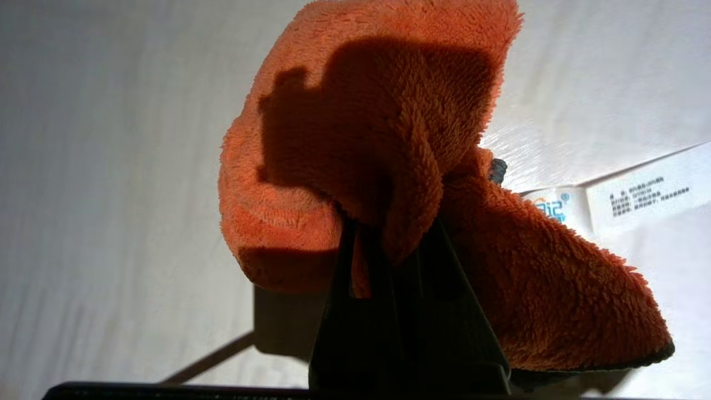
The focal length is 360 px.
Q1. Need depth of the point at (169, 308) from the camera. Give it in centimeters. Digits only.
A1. 15.3

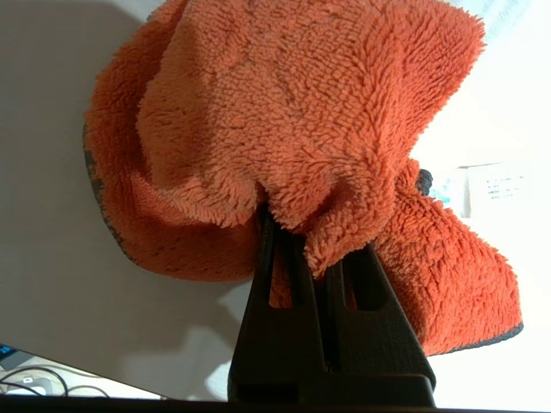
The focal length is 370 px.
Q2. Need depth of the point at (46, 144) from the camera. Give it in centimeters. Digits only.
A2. 11.1

